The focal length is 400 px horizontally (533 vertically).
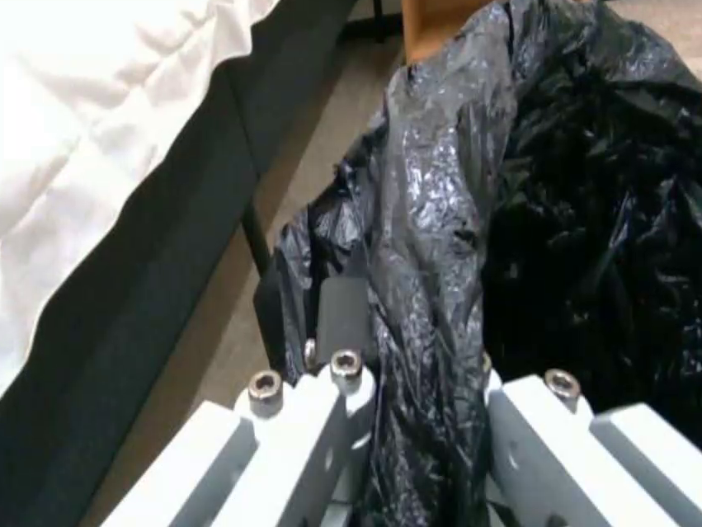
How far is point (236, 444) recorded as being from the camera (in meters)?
0.079

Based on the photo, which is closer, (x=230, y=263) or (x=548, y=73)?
(x=548, y=73)

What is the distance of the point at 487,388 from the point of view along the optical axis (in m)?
0.090

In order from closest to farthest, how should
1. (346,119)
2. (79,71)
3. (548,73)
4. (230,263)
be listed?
1. (548,73)
2. (79,71)
3. (230,263)
4. (346,119)

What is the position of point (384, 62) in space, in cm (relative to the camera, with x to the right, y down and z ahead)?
(10.1, -45.2, 121.1)

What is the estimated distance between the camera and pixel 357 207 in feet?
0.437

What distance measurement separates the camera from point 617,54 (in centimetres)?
14.8

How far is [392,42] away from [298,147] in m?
0.526

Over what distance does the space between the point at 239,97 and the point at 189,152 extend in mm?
113

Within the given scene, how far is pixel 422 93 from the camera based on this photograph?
0.119 meters

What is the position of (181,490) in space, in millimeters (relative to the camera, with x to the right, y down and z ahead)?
(-29, 29, 67)

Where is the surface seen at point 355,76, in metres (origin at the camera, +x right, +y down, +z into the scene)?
(0.012, -0.413, 1.190)

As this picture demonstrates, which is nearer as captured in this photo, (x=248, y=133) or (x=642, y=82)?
(x=642, y=82)

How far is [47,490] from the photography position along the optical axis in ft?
0.818

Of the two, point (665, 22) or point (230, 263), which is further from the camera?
point (665, 22)

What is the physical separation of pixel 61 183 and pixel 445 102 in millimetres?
193

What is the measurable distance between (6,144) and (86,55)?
0.195 ft

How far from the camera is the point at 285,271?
13.8cm

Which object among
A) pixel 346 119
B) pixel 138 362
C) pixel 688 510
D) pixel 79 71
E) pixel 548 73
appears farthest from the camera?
pixel 346 119

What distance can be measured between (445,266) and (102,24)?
0.219 metres

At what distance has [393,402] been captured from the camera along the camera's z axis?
0.298 ft

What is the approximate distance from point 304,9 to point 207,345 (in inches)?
16.95

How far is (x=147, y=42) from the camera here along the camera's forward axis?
0.823ft
